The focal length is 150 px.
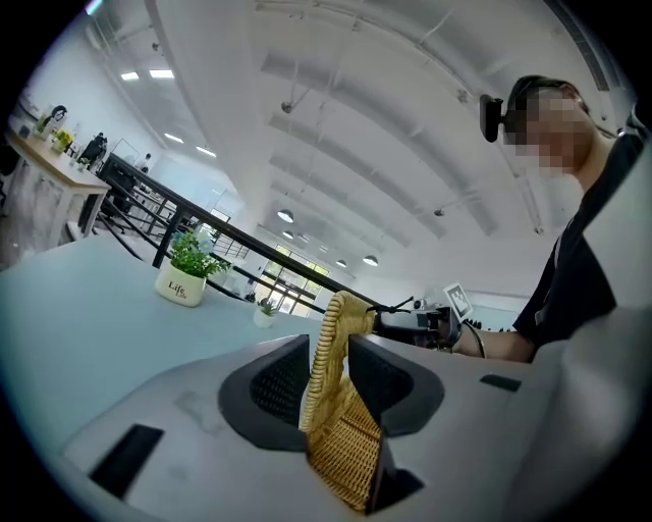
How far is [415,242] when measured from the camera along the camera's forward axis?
14.952 ft

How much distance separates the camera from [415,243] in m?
4.609

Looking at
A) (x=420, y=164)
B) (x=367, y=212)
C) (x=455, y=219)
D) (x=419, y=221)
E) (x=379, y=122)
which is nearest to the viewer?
(x=379, y=122)

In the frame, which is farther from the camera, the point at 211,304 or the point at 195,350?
the point at 211,304

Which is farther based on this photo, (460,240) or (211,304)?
(460,240)

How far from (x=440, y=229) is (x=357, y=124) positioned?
3.212 metres

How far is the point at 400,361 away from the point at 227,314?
467 mm

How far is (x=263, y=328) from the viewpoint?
0.428 meters

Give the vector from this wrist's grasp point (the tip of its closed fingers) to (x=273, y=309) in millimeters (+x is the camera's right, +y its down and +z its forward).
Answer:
(-183, 104, 358)

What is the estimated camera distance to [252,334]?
36.1 cm

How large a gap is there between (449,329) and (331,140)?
12.338 ft

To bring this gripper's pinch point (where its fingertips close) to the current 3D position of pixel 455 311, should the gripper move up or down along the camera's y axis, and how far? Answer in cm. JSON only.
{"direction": "down", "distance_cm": 3.1}

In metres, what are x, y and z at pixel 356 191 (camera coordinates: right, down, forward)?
(0.765, -1.902, 3.966)

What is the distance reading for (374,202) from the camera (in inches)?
157.65

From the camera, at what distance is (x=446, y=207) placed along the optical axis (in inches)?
110.01

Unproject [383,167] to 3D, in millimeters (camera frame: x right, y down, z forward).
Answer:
(1186, -1989, 2899)

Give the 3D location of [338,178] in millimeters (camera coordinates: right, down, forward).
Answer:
(286, -2189, 3834)

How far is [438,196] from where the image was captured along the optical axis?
8.926ft

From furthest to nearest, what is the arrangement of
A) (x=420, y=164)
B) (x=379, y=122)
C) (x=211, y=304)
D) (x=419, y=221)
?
(x=419, y=221)
(x=420, y=164)
(x=379, y=122)
(x=211, y=304)

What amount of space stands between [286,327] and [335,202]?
15.372ft

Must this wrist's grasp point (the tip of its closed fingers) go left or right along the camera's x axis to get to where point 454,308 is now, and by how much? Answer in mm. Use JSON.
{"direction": "right", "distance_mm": 203}

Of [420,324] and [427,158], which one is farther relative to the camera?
[427,158]

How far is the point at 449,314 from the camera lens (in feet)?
0.659

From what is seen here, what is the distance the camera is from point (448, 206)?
273.4cm

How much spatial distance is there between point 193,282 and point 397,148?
333.5 centimetres

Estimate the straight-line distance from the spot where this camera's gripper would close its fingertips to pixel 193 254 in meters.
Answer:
0.368

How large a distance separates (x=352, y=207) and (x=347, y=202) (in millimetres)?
224
